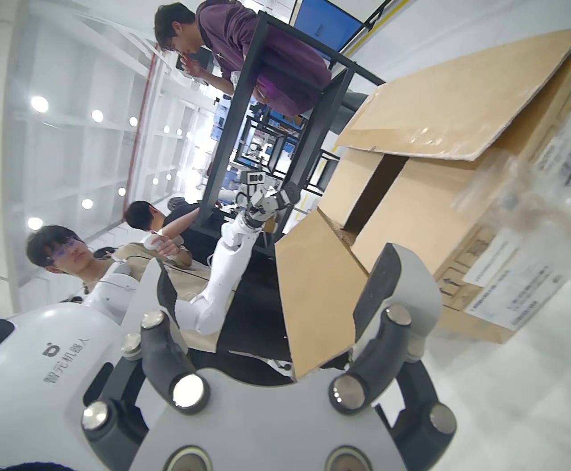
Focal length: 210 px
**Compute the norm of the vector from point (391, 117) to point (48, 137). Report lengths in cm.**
Approx. 462.8 centimeters

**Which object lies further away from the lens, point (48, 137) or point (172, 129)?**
Point (172, 129)

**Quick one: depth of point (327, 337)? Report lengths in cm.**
Approx. 21.8 centimeters

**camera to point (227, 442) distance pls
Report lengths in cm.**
Approx. 4.8 centimeters

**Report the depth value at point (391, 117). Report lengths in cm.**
Approx. 26.7 centimeters

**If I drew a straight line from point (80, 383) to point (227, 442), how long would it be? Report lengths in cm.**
Approx. 36.2 centimeters

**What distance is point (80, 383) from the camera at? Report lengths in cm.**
Approx. 27.2 centimeters

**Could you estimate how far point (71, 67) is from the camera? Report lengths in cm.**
Approx. 275.7 centimeters

